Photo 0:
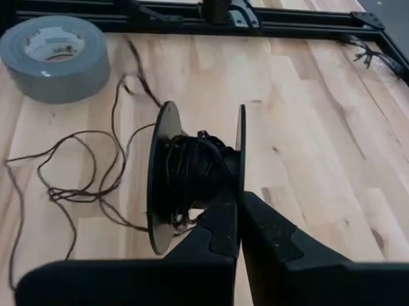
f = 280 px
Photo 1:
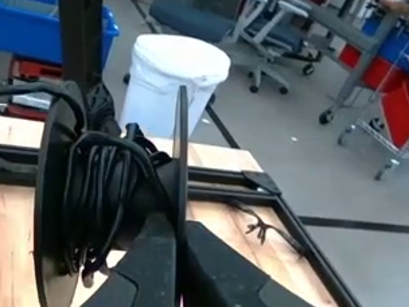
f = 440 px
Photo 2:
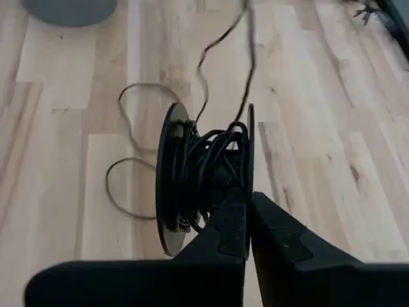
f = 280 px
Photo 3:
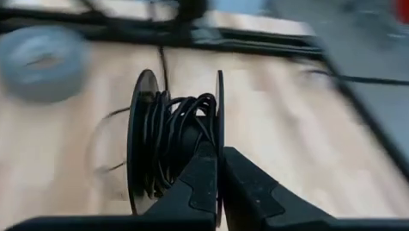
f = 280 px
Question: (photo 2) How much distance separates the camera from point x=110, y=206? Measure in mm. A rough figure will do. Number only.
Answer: 308

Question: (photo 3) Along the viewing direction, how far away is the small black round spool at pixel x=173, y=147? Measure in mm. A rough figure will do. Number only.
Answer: 126

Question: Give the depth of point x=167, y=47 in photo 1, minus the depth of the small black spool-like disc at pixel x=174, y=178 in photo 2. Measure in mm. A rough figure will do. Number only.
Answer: 1764

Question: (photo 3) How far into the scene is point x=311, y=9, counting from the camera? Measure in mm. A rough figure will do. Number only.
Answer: 2952

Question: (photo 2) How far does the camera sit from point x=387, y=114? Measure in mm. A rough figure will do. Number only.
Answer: 448

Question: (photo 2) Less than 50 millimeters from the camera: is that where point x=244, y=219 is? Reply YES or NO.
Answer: NO.

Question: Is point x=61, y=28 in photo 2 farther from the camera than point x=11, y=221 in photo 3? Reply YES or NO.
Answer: YES.

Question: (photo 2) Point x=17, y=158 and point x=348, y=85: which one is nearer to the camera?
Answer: point x=17, y=158

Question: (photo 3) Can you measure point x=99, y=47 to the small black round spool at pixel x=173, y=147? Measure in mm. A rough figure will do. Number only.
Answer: 476

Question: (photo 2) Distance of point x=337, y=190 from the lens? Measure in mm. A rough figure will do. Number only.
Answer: 365

